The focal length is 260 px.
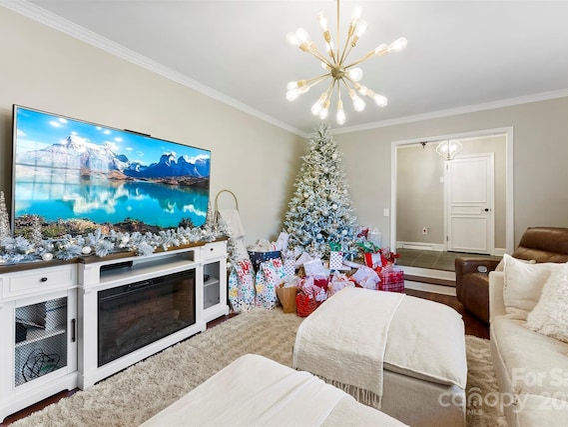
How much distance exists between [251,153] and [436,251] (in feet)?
15.5

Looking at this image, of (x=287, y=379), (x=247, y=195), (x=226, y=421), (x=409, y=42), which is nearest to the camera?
(x=226, y=421)

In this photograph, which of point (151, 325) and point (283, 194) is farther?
point (283, 194)

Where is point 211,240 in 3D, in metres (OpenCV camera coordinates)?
(-0.76, 0.29, 2.77)

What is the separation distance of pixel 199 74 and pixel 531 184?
439cm

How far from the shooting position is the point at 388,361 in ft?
4.40

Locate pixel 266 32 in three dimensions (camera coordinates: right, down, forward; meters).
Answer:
(-0.14, -1.50, 2.15)

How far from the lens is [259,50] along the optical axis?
2.40m

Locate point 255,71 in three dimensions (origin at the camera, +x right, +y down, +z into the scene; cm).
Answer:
(-30, -152, 278)

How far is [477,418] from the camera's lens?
1488mm

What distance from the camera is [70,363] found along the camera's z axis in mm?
1839

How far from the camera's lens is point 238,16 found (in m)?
1.99

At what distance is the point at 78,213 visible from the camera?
6.79 ft

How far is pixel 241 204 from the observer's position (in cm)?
374

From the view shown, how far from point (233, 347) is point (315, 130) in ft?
11.0

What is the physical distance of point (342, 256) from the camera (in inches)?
147

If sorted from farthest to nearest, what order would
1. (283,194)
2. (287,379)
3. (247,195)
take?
1. (283,194)
2. (247,195)
3. (287,379)

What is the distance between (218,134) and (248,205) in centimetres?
107

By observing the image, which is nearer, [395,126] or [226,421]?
[226,421]

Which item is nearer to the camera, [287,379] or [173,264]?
[287,379]

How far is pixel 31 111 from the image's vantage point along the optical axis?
1.82m

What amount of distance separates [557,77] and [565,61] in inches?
15.3

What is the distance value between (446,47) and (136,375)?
3720mm
